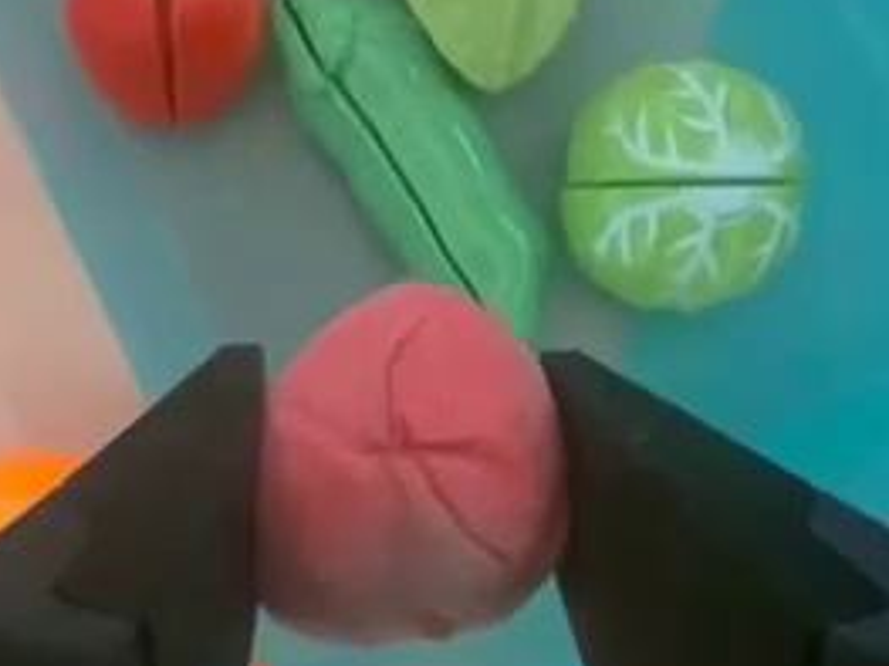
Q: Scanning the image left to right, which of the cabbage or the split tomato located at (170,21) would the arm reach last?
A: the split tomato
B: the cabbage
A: B
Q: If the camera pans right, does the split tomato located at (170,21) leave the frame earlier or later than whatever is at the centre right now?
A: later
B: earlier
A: B
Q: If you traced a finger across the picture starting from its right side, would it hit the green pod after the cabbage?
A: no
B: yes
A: B
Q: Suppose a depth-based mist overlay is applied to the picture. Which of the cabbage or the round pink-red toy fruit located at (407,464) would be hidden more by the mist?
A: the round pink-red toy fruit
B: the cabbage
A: B
